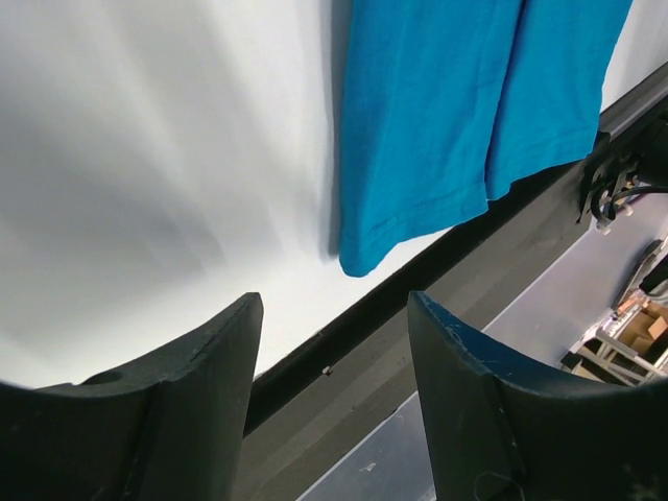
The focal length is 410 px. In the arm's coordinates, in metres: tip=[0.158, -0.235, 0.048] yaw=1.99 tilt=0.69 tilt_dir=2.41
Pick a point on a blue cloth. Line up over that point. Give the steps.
Blue cloth: at (428, 65)
Spot straight below the gripper: (274, 249)
Offset right in the image ≈ 0.080 m
Offset up in the image ≈ 0.066 m
Image right, in the arm's axes = (cos(yaw), sin(yaw)) = (cos(1.99), sin(1.99)) = (-0.407, 0.913)
Image up, in the arm's axes = (-sin(yaw), cos(yaw)) = (-0.913, -0.407)
Move = offset right * image right + offset up * image up = 0.080 * (-0.407, 0.913) + 0.066 * (-0.913, -0.407) = (-0.093, 0.046) m
Goal = tip + move = (0.158, -0.235) + (-0.093, 0.046) = (0.065, -0.189) m
Length of the move = sqrt((-0.093)^2 + 0.046^2) = 0.104 m
Lined up already (within 0.02 m)? 0.104 >= 0.02, so no
